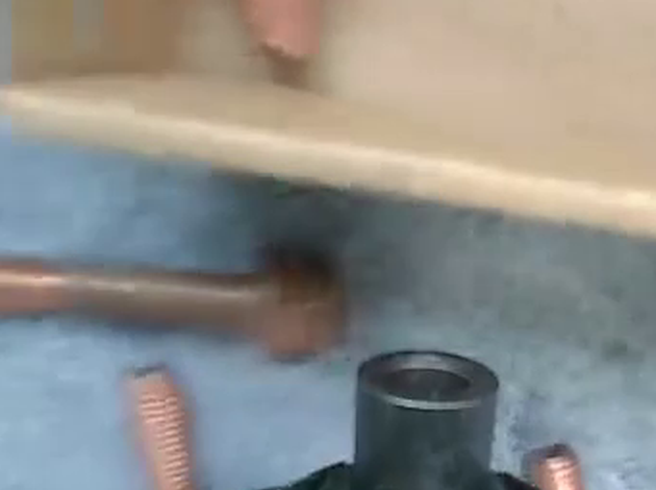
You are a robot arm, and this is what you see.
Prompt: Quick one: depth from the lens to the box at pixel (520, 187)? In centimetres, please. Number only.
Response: 8.9

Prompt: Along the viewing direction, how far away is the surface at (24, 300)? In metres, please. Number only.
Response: 0.160

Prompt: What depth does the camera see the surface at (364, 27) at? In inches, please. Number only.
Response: 5.5

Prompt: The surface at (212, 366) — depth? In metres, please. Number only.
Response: 0.163

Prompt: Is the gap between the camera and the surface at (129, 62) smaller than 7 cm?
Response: no

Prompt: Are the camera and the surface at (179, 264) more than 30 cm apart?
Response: no

